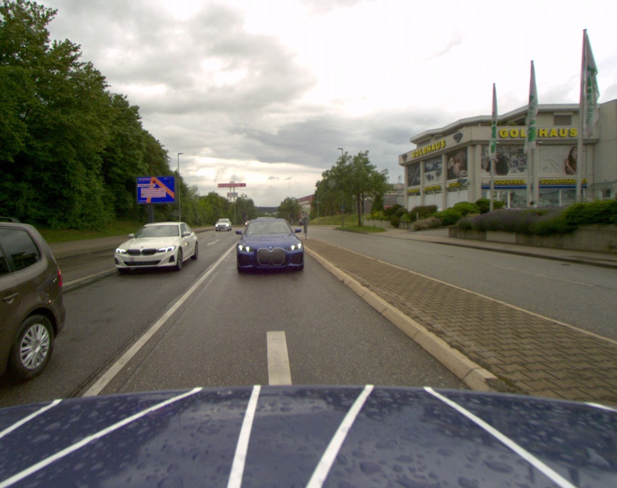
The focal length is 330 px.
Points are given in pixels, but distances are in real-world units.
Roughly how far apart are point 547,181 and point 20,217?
158 ft

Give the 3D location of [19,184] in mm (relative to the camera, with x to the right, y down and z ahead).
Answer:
(-19184, -3848, 19079)

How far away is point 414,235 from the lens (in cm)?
2628

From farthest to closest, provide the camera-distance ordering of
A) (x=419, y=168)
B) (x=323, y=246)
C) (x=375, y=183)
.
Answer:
(x=419, y=168), (x=375, y=183), (x=323, y=246)

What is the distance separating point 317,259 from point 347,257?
101 cm

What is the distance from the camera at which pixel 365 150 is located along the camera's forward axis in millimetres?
37750

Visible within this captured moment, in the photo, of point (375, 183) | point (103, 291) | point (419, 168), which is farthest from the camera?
point (419, 168)

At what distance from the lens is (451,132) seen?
4666 centimetres

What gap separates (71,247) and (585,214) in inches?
953

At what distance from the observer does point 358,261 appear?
1080cm

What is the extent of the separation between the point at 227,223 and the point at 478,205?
92.4 feet

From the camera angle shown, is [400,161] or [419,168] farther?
[400,161]

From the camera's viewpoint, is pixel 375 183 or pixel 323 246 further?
pixel 375 183

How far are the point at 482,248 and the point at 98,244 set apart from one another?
70.3 ft

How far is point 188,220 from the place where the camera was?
5883 cm

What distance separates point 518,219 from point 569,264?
5.27m

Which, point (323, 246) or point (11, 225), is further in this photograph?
point (11, 225)

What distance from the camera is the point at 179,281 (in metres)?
8.60

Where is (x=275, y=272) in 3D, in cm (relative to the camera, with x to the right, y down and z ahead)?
(-100, 78, 925)

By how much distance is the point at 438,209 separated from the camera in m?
37.1

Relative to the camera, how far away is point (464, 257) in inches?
530

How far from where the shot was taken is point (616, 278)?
972 centimetres

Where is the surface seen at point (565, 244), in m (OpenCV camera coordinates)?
(10.08, -0.05, 15.23)
